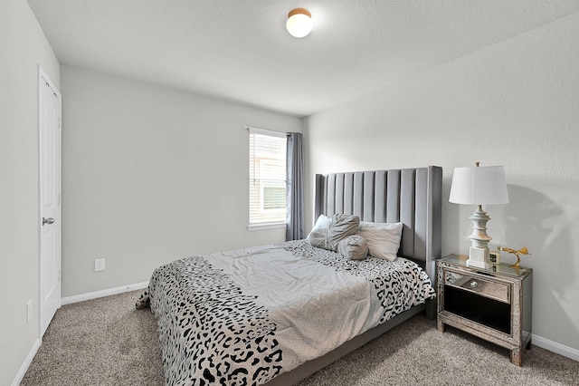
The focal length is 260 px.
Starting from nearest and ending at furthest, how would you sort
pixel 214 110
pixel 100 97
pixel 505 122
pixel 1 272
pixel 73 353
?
pixel 1 272 → pixel 73 353 → pixel 505 122 → pixel 100 97 → pixel 214 110

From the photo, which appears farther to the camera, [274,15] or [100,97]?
[100,97]

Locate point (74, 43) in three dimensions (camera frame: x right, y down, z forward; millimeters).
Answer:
(-1954, -1361, 2336)

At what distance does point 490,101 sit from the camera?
7.75 feet

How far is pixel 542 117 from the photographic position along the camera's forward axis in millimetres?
2086

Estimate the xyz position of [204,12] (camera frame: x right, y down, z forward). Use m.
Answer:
(-0.64, -1.35, 1.92)

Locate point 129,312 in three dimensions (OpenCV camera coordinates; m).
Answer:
(-1.60, 1.19, 2.57)

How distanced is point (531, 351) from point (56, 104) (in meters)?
4.78

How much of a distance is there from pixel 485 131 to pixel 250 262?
2.52 m

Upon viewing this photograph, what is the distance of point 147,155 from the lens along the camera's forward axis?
10.5 feet

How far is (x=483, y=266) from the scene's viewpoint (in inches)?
81.9

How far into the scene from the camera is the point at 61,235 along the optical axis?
106 inches

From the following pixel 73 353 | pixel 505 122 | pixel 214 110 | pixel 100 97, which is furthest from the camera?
pixel 214 110

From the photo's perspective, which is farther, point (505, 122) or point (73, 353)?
point (505, 122)

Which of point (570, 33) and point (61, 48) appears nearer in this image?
point (570, 33)

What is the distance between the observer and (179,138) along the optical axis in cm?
340

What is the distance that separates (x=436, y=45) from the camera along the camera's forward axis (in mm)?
2344

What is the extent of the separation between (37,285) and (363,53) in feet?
11.2

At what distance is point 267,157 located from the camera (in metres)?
4.21

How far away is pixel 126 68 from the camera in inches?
110

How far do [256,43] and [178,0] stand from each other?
70 cm

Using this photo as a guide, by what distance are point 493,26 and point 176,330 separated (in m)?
3.22

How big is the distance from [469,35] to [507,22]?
243mm
